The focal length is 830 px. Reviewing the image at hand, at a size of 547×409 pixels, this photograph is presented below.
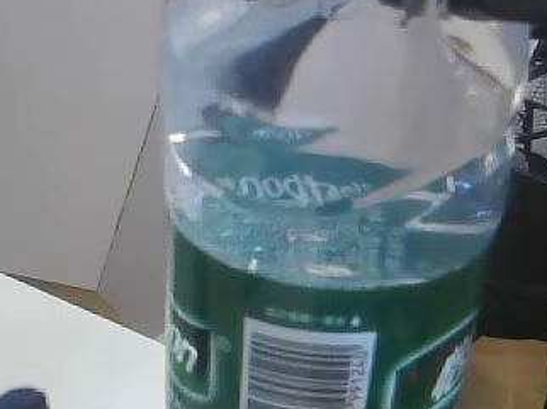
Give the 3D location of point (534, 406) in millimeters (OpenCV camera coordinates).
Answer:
(749, 581, 2385)

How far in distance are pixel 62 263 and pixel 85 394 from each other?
1425 mm

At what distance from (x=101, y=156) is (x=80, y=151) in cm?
4.9

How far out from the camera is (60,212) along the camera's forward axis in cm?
204.5

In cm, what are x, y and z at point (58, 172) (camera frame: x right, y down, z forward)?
(-51.2, -7.7, 200.7)

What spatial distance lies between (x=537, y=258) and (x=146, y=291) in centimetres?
93.7

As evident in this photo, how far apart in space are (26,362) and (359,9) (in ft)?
2.19

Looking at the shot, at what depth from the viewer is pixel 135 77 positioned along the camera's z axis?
77.32 inches

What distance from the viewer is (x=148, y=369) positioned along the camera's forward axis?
780 millimetres

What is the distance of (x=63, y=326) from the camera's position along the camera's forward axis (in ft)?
2.62

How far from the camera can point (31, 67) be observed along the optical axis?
6.214 ft

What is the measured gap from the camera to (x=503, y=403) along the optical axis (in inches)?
92.07

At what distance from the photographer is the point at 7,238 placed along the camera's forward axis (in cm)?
203.0

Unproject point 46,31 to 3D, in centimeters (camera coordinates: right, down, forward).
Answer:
(-50.1, -38.2, 187.3)

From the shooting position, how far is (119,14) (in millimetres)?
1896

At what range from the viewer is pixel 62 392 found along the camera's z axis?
70.8 centimetres
